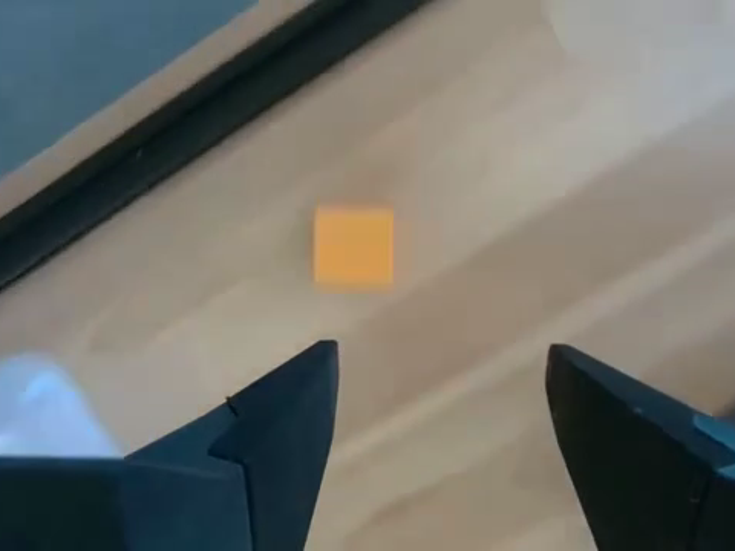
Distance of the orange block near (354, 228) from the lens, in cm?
20.2 cm.
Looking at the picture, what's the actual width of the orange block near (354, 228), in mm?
32 mm.
